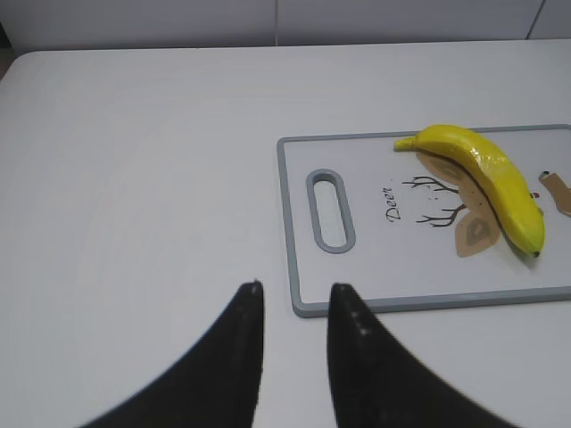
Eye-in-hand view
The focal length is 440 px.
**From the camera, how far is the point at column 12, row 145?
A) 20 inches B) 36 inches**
A)

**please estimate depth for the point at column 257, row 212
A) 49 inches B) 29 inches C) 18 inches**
C)

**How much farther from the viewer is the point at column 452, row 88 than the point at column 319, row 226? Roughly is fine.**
6 inches.

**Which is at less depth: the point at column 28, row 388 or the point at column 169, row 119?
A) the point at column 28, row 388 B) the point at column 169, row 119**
A)

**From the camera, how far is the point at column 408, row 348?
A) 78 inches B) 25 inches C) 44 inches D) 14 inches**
D)

